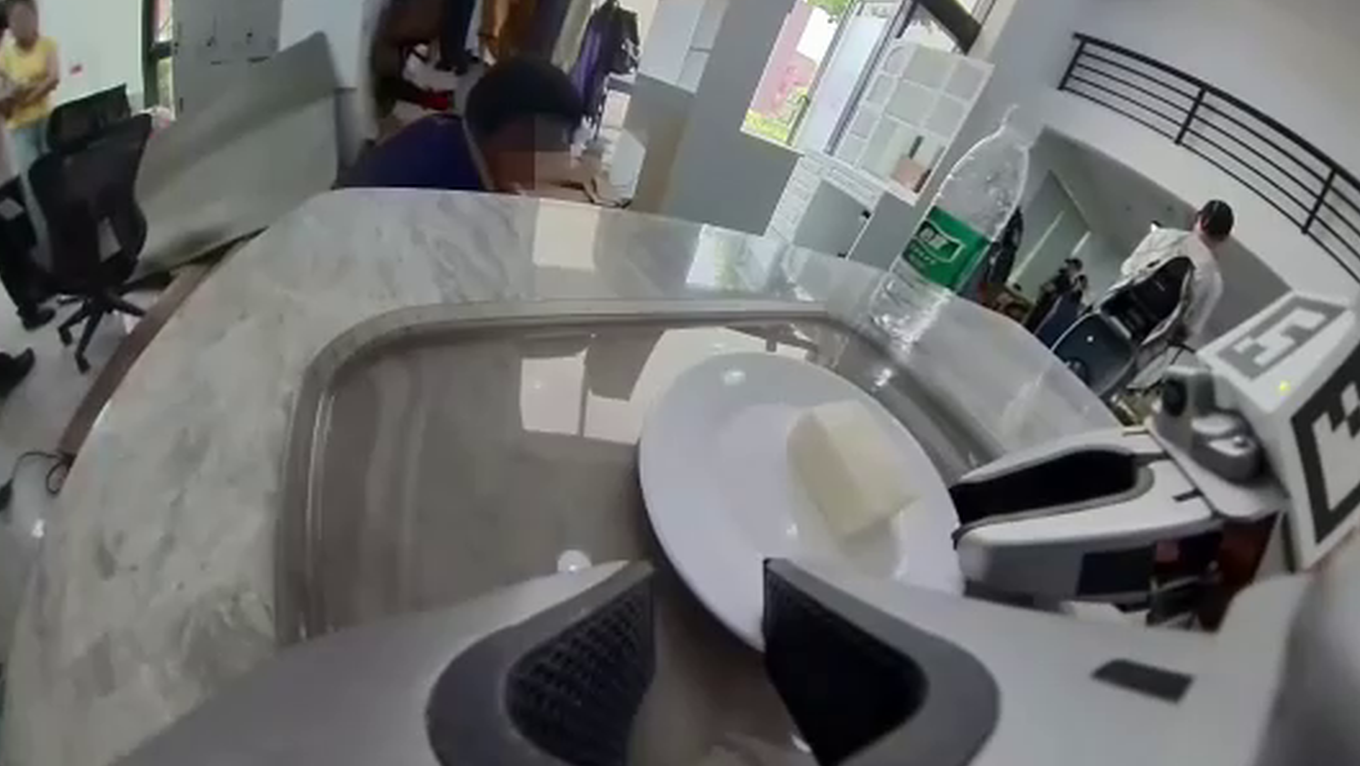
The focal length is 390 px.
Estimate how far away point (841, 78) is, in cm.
304.4
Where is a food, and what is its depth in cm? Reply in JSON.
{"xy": [844, 463], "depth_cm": 14.1}
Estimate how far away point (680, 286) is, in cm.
26.9
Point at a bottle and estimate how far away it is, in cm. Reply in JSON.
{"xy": [980, 194], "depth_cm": 26.4}
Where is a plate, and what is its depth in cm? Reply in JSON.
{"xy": [723, 499], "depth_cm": 12.9}
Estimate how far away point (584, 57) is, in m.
1.86
